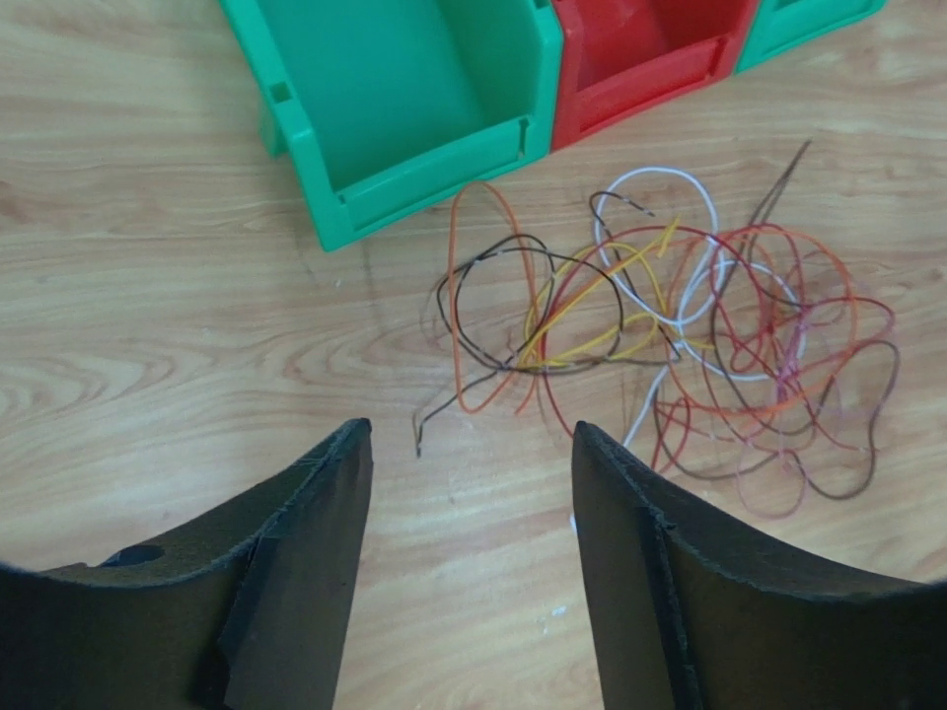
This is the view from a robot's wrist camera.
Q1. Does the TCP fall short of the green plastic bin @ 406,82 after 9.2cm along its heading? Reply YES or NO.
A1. YES

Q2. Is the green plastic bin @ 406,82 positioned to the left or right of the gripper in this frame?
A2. left

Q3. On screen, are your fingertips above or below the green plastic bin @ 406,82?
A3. below

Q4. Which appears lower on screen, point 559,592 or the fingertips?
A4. point 559,592

